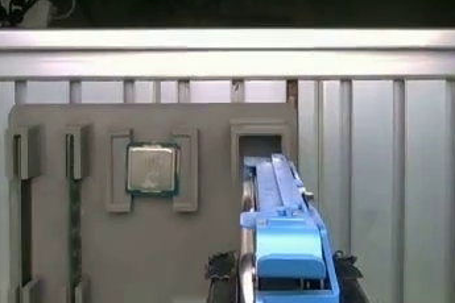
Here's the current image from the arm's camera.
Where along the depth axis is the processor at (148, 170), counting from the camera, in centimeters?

About 36.0cm.

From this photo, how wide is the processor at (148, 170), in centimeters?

About 3.6cm, judging by the image.

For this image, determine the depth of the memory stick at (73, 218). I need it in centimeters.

The memory stick at (73, 218) sits about 35.5cm away.

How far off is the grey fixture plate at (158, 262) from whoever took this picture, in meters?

Close to 0.373m.

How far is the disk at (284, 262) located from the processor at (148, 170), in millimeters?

Best guess: 236mm.

